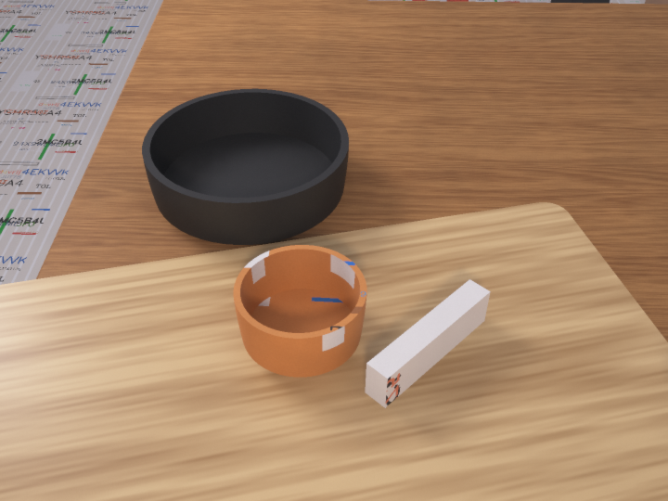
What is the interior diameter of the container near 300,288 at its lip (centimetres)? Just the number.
5
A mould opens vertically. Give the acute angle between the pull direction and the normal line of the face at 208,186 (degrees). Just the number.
0
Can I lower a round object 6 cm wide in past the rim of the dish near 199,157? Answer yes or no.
yes
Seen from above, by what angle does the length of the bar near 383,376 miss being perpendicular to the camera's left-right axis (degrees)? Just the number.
44
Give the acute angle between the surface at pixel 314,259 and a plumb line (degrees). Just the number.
2
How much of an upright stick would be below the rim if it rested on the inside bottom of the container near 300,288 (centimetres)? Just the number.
2
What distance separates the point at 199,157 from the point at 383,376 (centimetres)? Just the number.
19
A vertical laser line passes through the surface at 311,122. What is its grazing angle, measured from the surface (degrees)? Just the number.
4
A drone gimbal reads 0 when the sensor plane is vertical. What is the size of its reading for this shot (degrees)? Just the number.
41
